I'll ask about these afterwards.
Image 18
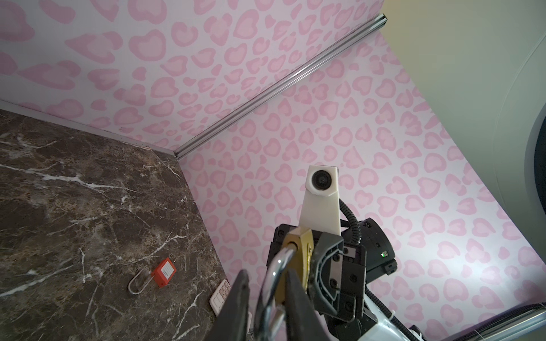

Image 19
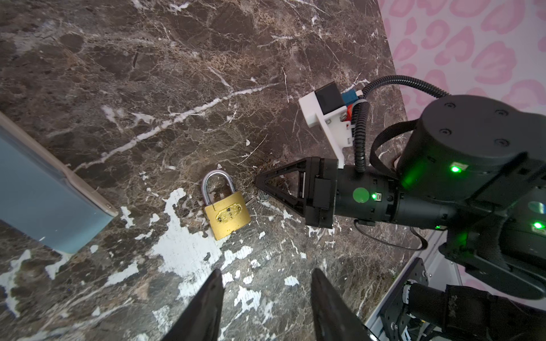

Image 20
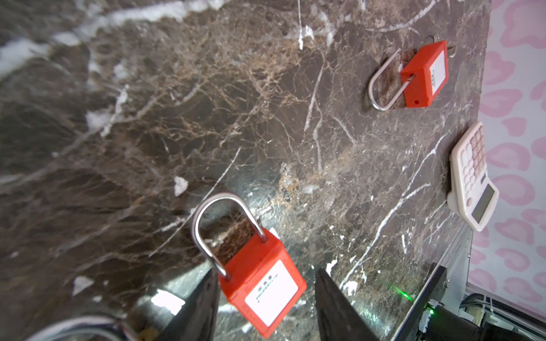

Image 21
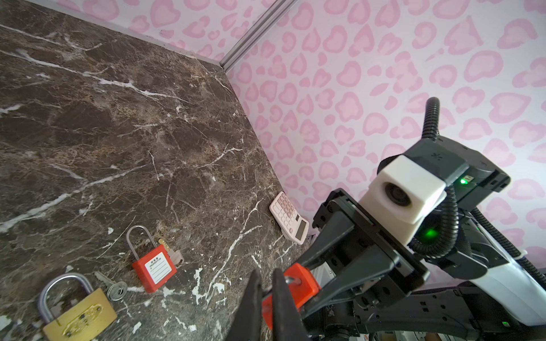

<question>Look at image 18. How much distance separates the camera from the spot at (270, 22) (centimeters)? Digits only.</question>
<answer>51</answer>
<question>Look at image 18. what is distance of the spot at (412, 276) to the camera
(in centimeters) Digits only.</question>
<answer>66</answer>
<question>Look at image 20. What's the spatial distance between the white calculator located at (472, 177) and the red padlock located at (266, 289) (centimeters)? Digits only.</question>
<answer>41</answer>
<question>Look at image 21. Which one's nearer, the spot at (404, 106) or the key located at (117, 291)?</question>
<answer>key located at (117, 291)</answer>
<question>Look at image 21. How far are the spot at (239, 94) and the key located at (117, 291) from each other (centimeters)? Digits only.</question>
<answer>69</answer>
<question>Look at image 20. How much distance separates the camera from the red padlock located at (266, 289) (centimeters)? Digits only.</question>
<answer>11</answer>
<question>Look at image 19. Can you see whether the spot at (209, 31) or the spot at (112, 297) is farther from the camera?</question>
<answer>spot at (209, 31)</answer>
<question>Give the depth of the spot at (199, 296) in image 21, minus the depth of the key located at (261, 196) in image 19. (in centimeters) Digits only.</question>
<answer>5</answer>
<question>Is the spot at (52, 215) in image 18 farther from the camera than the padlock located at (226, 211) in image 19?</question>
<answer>Yep</answer>
